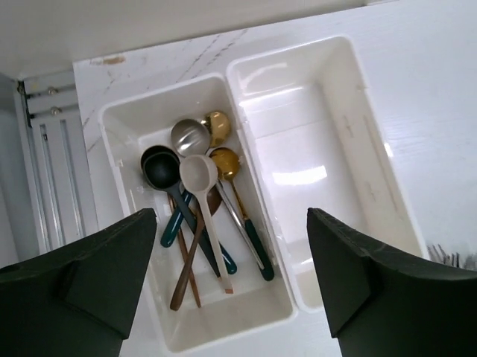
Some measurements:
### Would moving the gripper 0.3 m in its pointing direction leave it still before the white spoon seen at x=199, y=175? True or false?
False

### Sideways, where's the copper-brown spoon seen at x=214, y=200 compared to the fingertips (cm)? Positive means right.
-2.7

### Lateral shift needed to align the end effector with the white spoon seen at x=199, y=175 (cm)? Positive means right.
-4.4

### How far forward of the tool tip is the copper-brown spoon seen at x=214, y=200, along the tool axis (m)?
0.131

